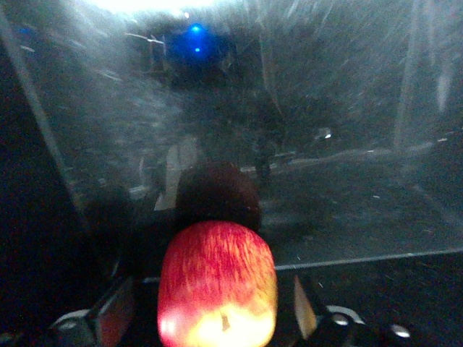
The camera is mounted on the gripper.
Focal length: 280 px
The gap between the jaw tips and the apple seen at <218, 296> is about 2.9 centimetres.
